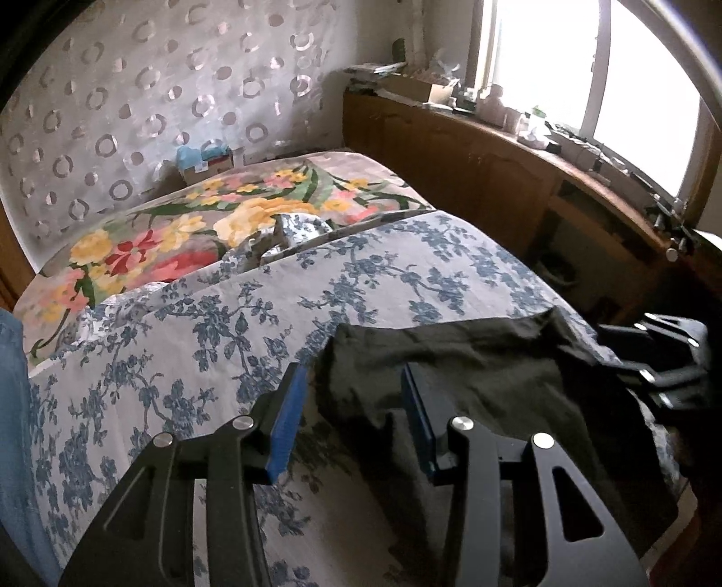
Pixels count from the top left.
- Tell me the distance from the viewpoint to pixel <558, 365>. No need to be exact.
- 16 cm
- Tell me which of the wooden cabinet at <497, 172> and the bright flowered blanket at <181, 235> is more distant from the lens.
- the wooden cabinet
- Let me check the distance from the small box at <209, 165> to the blue-flowered sheet at <203, 339>. No need to be exact.
- 146 cm
- delta depth pixel <375, 273> vs the blue-flowered sheet at <203, 339>? No need to be exact.
- 5 cm
